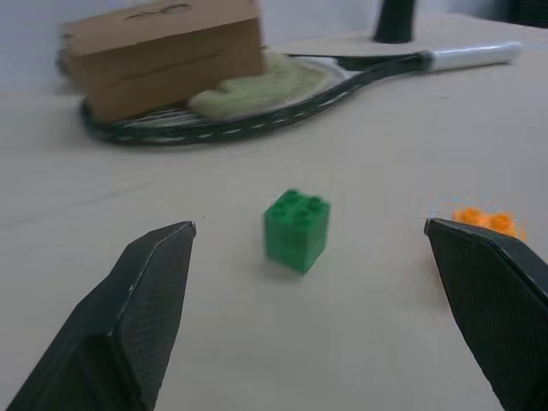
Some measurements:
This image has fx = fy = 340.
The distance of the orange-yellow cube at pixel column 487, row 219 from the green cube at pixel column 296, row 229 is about one hundred six millimetres.
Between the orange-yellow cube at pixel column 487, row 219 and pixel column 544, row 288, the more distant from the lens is the orange-yellow cube at pixel column 487, row 219.
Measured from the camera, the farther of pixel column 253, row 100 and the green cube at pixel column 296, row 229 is pixel column 253, row 100.
